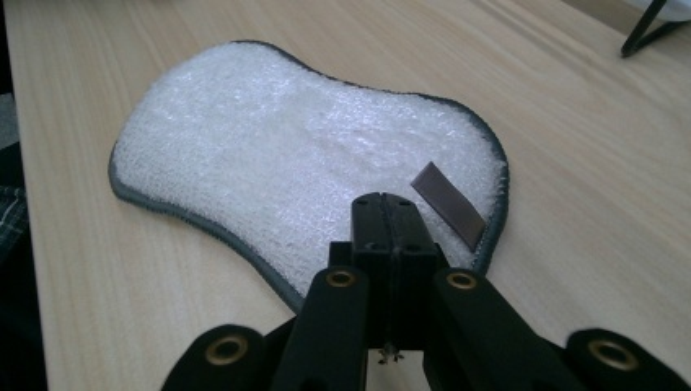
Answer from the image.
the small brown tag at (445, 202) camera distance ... 11 centimeters
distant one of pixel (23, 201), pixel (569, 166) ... pixel (23, 201)
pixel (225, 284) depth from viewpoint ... 13 centimeters
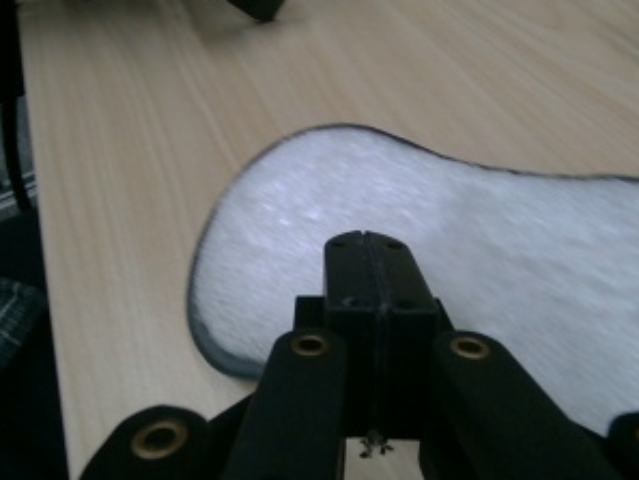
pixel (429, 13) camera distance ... 22 centimeters
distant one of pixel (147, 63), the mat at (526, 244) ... pixel (147, 63)
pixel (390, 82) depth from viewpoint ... 20 centimeters
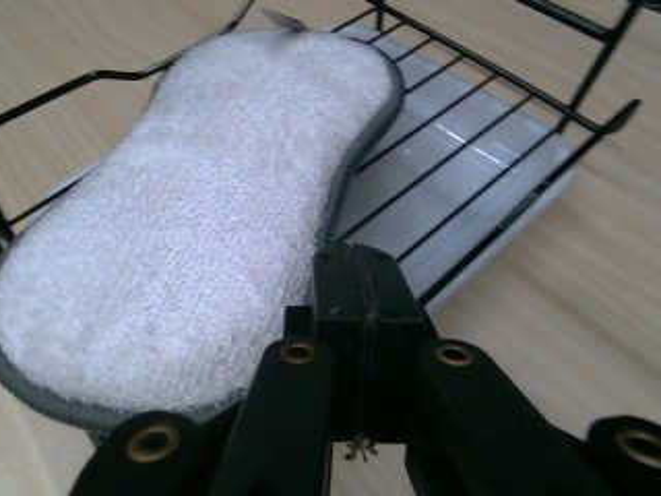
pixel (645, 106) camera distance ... 23 centimeters
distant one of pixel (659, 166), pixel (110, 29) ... pixel (110, 29)
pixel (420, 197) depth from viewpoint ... 19 centimeters
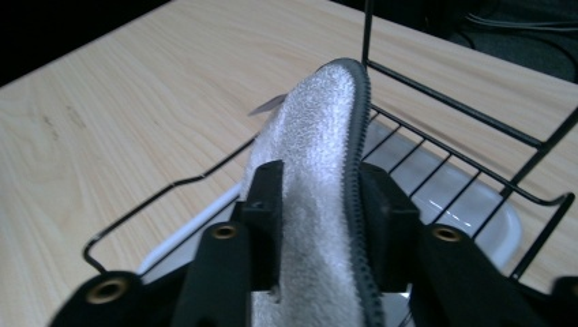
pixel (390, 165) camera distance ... 19 centimeters
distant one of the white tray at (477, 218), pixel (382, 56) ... pixel (382, 56)
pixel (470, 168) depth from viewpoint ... 20 centimeters
